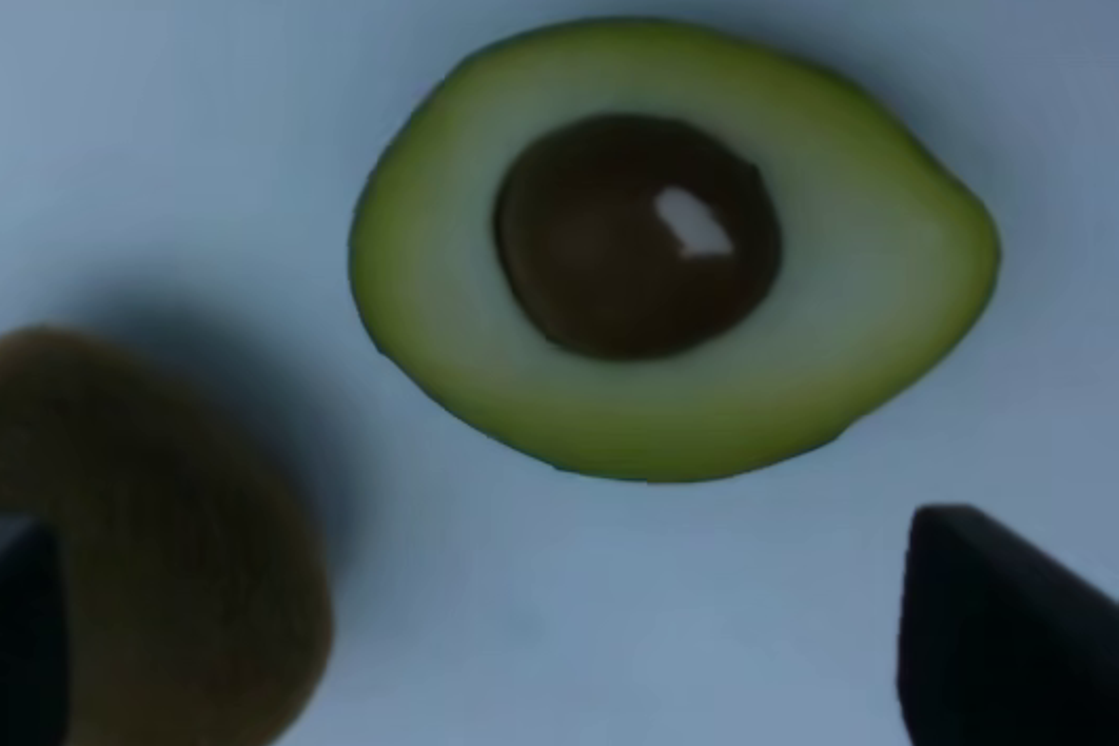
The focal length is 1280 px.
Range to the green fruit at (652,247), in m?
The range from the camera to the green fruit at (652,247) is 0.192 m.
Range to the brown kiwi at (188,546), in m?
The range from the camera to the brown kiwi at (188,546) is 0.206 m.
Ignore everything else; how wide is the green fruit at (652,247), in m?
From the image, the width of the green fruit at (652,247) is estimated at 0.083 m.
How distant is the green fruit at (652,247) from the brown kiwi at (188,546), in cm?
Measured in 3D, the distance from the brown kiwi at (188,546) to the green fruit at (652,247) is 8.8 cm.
